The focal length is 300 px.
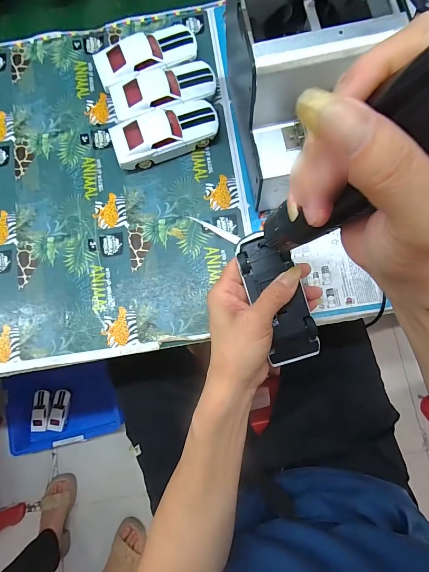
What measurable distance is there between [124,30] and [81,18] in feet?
0.439

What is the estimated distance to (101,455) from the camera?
109.7 cm

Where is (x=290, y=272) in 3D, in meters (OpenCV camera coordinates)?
(0.071, -0.013, 0.281)

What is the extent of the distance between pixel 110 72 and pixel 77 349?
13.41 inches

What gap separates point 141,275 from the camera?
14.22 inches

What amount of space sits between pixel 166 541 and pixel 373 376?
387 mm

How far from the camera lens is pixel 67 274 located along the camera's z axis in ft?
1.202

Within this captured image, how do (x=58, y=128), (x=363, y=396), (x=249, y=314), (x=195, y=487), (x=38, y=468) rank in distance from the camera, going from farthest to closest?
(x=38, y=468)
(x=363, y=396)
(x=58, y=128)
(x=195, y=487)
(x=249, y=314)

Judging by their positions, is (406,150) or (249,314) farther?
(249,314)

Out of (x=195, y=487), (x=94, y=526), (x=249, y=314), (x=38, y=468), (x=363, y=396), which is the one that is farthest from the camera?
(x=38, y=468)

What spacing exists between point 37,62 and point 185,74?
219 millimetres

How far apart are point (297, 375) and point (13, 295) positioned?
41.0cm

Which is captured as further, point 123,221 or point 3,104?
point 3,104

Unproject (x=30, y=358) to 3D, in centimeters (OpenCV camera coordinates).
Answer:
(-21.4, 8.5, 35.1)

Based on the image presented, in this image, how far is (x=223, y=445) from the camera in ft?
0.930

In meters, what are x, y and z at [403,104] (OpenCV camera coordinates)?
(0.064, -0.061, 0.102)

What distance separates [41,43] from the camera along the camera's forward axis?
0.420 m

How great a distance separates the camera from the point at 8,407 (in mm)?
1015

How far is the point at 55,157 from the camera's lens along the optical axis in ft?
1.289

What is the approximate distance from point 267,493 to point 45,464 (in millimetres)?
1184

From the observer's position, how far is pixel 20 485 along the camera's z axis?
1133mm

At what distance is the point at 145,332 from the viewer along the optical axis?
34.9cm

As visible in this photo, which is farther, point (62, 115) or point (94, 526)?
point (94, 526)
